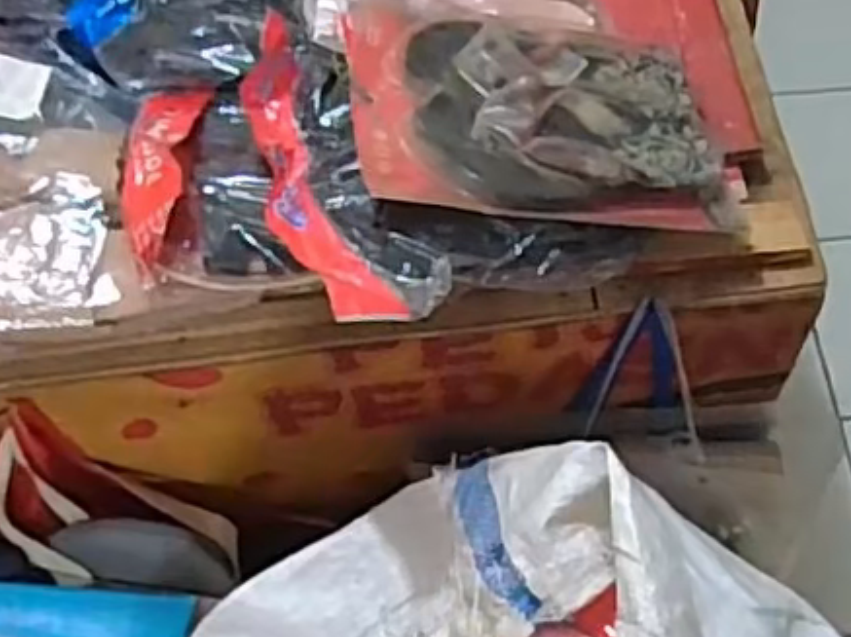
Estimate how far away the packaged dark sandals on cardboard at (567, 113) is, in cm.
80.1
